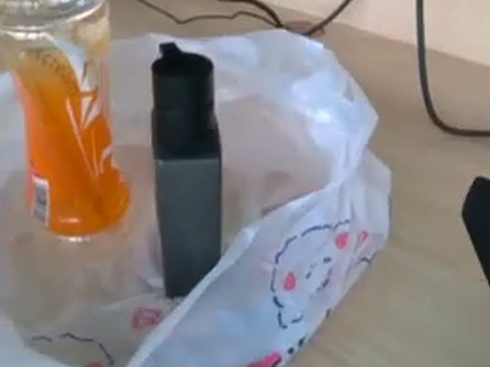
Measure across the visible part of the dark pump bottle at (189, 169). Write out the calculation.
Real span ≈ 3.2 cm
Endpoints: (155, 172), (221, 168)
Span in the image = √((221 − 155)² + (172 − 168)²) = 66 px
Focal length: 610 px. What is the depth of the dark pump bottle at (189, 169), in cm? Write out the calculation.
Distance from the camera = focal length × real span / span in the image = 610 × 3.2 / 66 = 29.6 cm
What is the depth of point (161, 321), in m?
0.300
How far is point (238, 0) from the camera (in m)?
0.653
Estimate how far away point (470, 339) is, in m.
0.322
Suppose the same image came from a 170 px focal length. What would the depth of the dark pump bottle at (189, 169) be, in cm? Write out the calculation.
Distance from the camera = focal length × real span / span in the image = 170 × 3.2 / 66 = 8.2 cm
